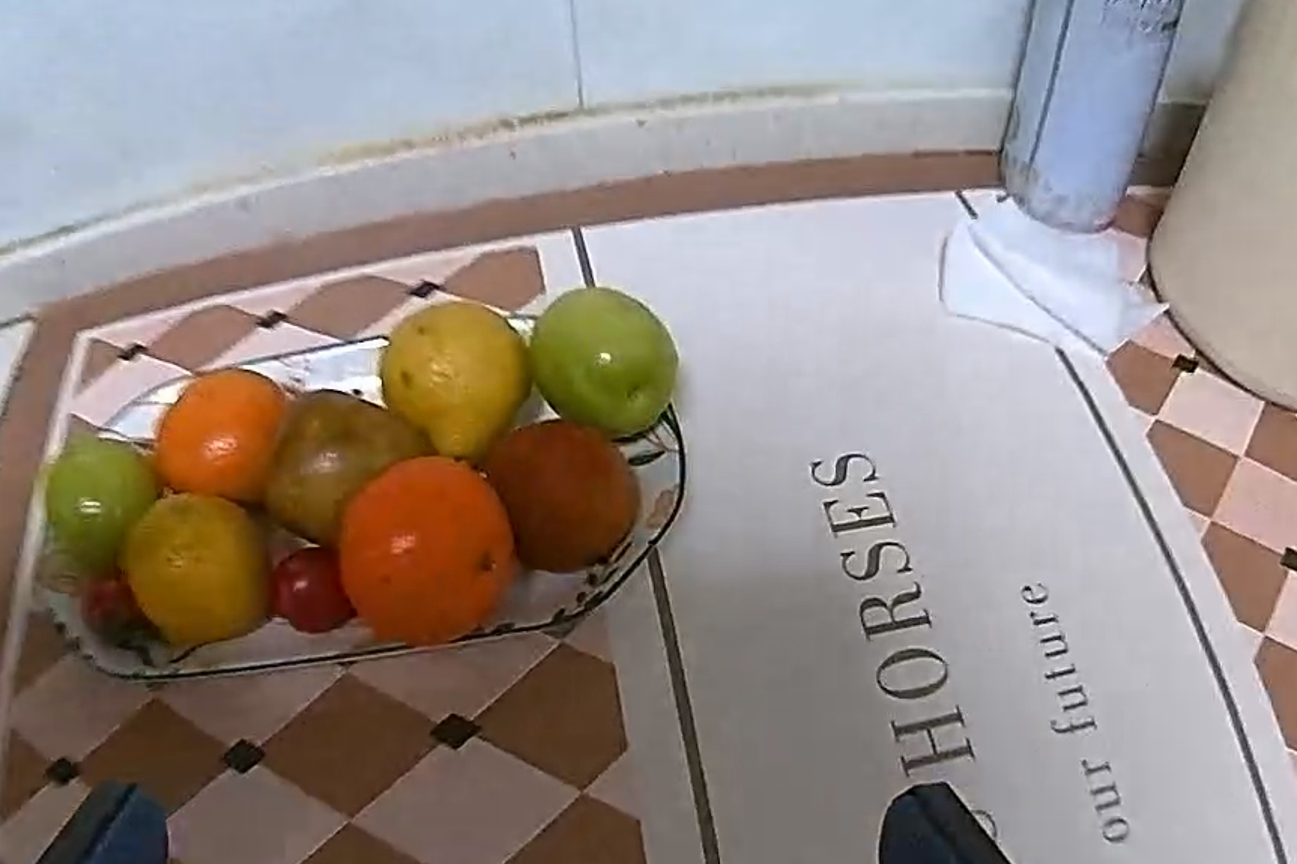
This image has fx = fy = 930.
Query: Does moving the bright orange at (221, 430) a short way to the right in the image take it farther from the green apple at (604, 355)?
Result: No
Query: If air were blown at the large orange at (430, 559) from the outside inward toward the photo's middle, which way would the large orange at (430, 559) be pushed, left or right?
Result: Right
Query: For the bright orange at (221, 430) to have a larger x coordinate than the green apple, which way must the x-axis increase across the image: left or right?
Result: Left
